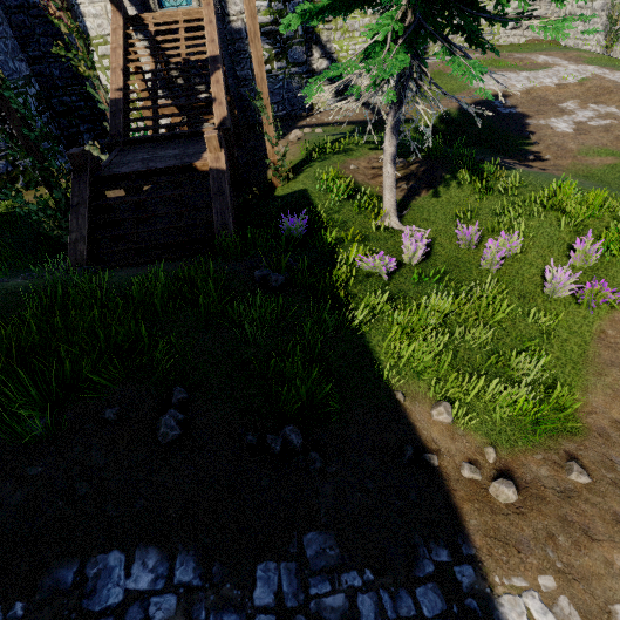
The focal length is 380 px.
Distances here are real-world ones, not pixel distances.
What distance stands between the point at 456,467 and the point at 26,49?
22.6 meters

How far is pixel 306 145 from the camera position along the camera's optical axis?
12758mm

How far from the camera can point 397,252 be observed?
8.30 meters

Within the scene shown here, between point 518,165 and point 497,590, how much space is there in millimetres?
12386

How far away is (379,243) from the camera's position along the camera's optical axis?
28.0 ft

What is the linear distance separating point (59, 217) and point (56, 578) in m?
9.62

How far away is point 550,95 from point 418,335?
19.3 meters

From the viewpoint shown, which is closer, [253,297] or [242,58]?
[253,297]

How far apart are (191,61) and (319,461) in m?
18.3

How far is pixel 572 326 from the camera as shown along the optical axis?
6546 millimetres

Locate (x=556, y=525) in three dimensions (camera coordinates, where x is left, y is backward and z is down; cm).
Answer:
(-279, -413, 244)

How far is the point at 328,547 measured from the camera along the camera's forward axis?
3703mm

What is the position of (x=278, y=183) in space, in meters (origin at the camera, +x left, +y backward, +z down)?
(0.88, -10.60, -3.53)

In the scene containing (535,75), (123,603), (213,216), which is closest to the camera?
(123,603)

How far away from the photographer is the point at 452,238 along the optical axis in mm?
8796

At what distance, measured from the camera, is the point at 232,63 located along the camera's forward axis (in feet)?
55.5

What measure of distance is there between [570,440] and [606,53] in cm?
3005

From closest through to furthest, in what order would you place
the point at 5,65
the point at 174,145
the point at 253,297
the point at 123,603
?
1. the point at 123,603
2. the point at 253,297
3. the point at 174,145
4. the point at 5,65

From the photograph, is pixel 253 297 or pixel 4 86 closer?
pixel 253 297

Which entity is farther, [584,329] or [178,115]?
[178,115]

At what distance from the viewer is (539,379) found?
5.87 metres

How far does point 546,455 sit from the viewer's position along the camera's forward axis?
4.91 meters

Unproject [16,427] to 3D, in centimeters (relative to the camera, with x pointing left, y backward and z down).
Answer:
(278, -360, 112)
